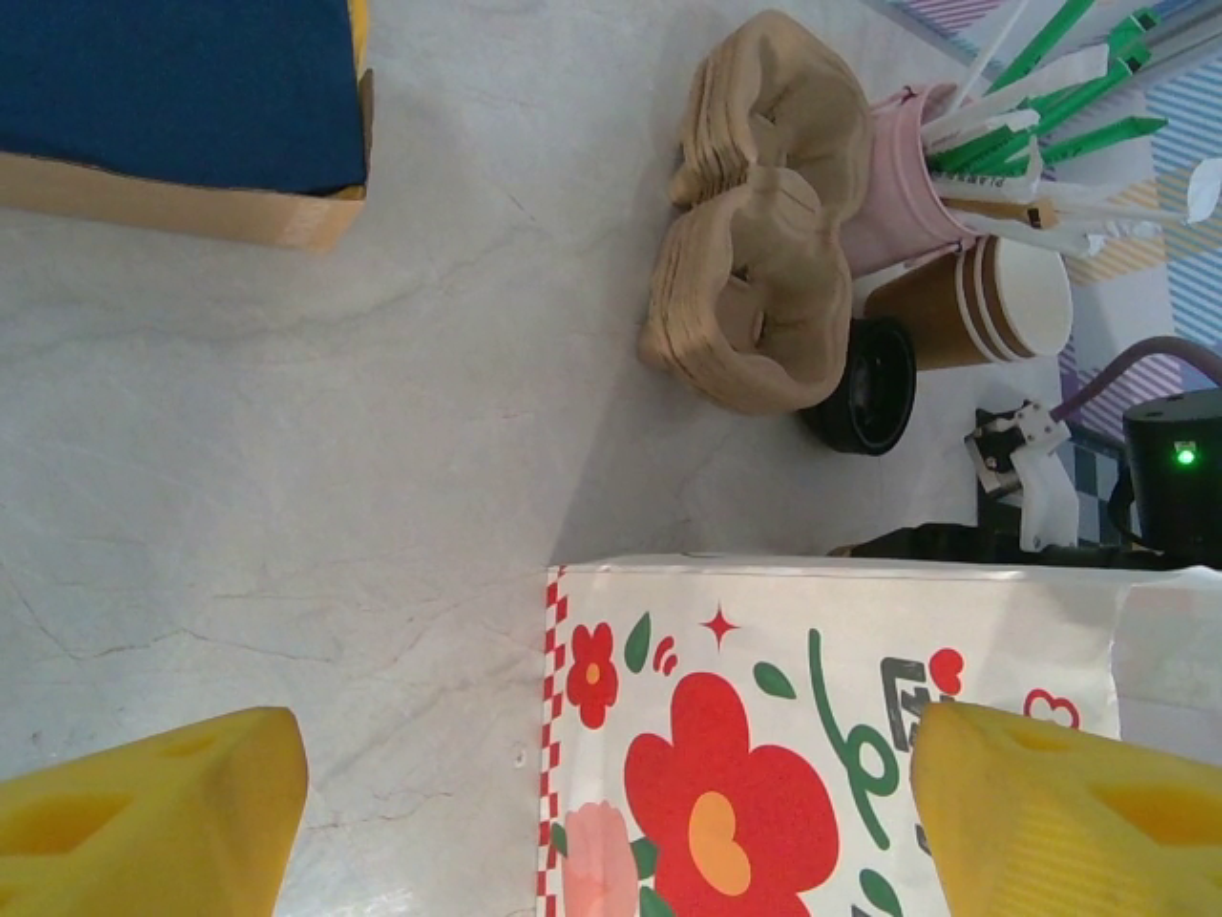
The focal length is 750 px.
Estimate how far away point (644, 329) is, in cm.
43.1
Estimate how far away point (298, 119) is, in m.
0.293
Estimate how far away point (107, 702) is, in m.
0.274
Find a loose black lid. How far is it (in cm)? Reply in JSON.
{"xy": [869, 383], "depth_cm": 51.0}
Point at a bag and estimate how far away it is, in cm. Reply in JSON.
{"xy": [764, 746], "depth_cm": 24.7}
